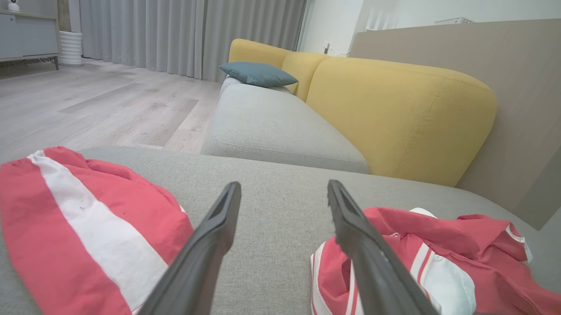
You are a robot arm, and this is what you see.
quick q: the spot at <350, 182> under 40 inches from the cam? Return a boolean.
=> true
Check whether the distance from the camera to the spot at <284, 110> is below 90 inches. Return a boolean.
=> true
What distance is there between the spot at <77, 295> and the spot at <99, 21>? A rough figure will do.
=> 164 inches
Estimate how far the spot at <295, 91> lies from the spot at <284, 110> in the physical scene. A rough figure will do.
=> 39 inches
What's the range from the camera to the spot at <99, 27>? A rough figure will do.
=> 119 inches
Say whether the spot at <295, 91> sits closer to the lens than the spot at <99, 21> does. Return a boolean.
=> true
